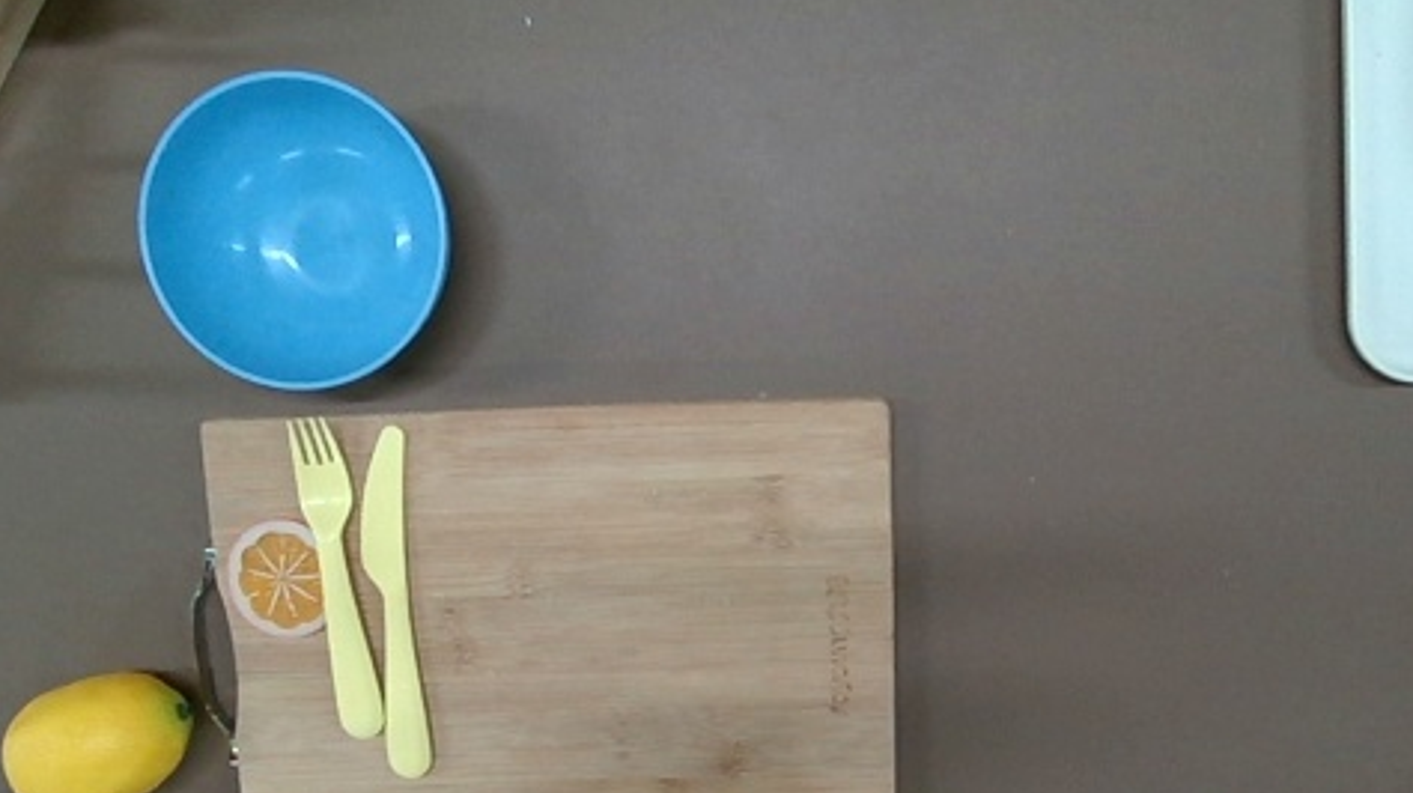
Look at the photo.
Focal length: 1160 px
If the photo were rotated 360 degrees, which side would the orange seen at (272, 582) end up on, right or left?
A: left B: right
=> A
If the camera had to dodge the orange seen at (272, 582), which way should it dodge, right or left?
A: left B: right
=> B
